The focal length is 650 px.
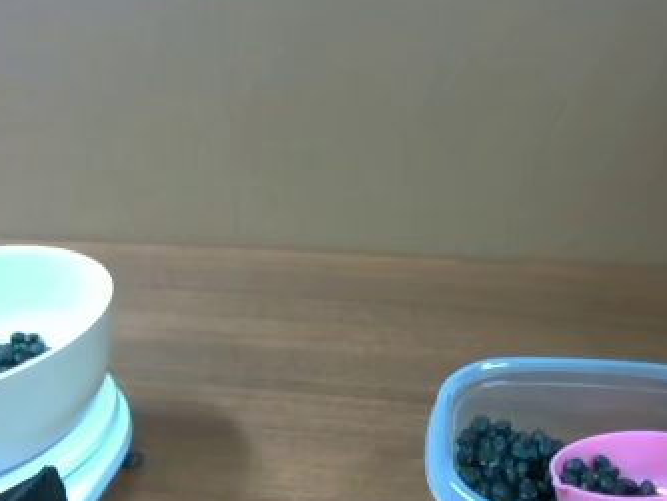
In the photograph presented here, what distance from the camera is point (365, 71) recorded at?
57.5cm

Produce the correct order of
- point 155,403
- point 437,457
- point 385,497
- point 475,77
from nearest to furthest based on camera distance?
point 437,457, point 385,497, point 155,403, point 475,77

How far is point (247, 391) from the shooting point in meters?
0.439

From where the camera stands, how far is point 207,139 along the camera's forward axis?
2.065 ft

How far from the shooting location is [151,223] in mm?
676

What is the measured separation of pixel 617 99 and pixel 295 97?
0.282 meters

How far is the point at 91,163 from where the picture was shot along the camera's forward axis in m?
0.663

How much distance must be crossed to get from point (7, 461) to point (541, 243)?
18.53 inches

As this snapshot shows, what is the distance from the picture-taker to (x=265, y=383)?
446 mm

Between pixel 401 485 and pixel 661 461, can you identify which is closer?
pixel 661 461

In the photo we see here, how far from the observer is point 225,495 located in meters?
0.352

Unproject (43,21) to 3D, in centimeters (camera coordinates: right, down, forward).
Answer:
(-26.1, -20.7, 61.4)

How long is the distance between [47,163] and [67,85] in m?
0.085

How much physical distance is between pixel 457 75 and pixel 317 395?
11.97 inches

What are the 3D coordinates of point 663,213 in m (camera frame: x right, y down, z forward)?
(0.303, -0.034, 0.572)

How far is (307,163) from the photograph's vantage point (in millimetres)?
619

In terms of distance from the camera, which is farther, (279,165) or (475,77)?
(279,165)

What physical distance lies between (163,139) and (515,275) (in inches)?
14.04

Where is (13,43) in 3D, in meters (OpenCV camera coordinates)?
(-0.295, -0.191, 0.629)

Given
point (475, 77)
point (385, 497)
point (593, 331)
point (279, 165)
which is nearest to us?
point (385, 497)

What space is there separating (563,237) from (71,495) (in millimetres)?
461

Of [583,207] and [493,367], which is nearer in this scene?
[493,367]

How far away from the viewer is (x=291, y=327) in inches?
20.21
